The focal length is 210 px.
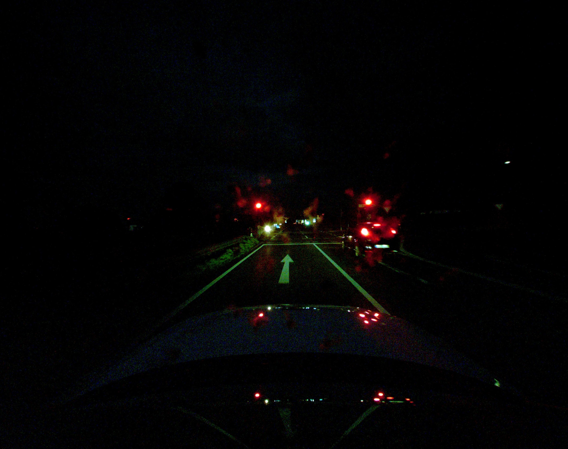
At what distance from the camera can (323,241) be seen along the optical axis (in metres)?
16.5

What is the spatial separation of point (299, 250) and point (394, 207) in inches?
526

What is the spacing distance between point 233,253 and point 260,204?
1229cm

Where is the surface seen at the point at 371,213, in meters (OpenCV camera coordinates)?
(8.07, -0.96, 20.44)

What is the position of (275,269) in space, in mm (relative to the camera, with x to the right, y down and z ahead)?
(-399, 1495, 6994)

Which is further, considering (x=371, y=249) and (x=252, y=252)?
(x=252, y=252)

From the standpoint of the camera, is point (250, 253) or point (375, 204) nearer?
point (250, 253)

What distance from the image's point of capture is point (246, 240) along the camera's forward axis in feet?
41.1

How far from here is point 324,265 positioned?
24.1ft

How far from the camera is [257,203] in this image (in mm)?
20984

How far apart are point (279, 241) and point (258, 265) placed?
9470mm

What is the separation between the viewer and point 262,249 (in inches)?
474

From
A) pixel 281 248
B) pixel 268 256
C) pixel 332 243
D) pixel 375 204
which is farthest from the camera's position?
pixel 375 204

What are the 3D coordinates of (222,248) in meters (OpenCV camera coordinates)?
(-3.02, 1.15, 9.79)

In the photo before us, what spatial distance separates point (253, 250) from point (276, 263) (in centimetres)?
421

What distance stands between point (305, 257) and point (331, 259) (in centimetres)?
127

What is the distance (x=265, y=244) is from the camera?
48.4ft

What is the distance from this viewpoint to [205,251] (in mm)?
7484

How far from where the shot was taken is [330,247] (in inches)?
496

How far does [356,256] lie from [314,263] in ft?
7.57

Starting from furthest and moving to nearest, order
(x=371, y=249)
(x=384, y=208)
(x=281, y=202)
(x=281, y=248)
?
(x=281, y=202) > (x=384, y=208) > (x=281, y=248) > (x=371, y=249)

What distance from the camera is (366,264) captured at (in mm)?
7376

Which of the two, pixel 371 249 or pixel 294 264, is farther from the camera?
pixel 371 249
